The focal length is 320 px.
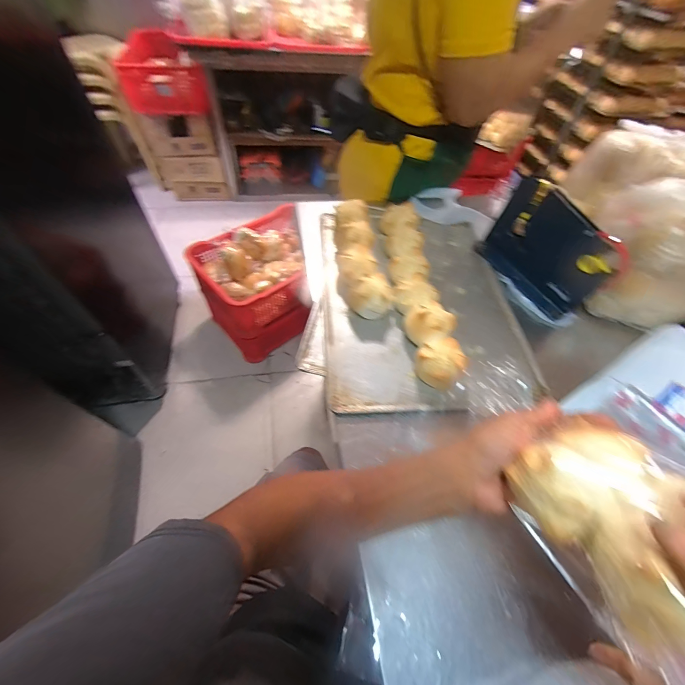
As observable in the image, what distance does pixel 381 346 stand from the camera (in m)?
0.505

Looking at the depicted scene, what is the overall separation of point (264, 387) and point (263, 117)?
137.0 cm

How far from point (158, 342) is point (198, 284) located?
0.865ft

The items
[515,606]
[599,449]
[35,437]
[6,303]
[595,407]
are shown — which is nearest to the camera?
[599,449]

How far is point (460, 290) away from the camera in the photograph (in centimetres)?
58.6

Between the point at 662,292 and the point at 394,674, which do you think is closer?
the point at 394,674

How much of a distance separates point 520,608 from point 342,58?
6.083ft

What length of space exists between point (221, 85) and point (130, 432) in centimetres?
151.3

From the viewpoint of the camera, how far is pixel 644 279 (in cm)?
49.9

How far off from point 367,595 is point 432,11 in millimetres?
803

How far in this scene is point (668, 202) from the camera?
0.484 meters

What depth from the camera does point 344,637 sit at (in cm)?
30.3

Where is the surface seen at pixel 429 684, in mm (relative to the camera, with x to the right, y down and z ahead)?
(81, 319, 294)

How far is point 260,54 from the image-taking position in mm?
1409

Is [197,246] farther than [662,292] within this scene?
Yes

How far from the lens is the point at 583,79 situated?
1261mm

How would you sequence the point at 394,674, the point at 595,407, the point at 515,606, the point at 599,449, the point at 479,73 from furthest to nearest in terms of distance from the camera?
the point at 479,73 → the point at 595,407 → the point at 515,606 → the point at 394,674 → the point at 599,449

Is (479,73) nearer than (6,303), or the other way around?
(479,73)

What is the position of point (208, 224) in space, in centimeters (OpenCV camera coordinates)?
(-66.1, -58.0, 155.5)

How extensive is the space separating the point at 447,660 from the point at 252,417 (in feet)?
2.919

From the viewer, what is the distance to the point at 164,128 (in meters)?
1.500

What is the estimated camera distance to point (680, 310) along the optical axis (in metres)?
0.516

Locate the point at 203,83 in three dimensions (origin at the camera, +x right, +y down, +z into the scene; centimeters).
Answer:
(-61.4, -114.3, 139.5)
